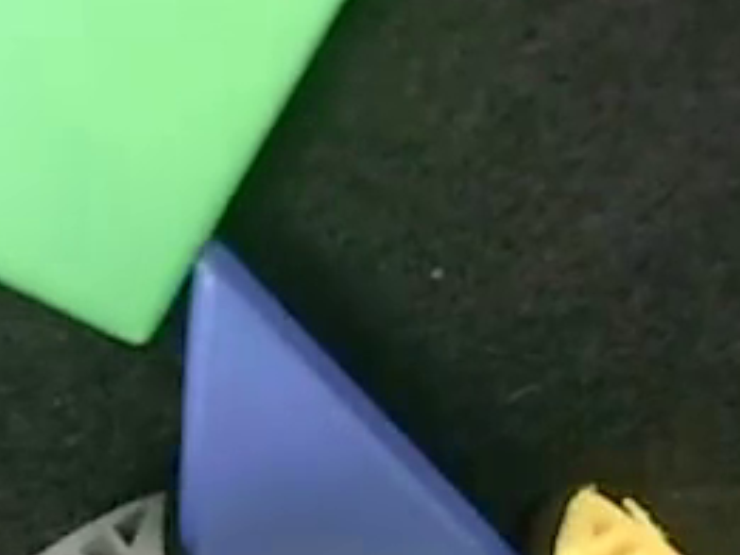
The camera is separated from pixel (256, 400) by 11.2 cm.
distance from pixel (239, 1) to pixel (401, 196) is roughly 2.3 cm
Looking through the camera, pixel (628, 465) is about 12.5 cm away.
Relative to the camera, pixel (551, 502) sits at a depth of 12.5 cm.
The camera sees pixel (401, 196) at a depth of 11.3 cm.
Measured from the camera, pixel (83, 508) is 12.5 cm away.
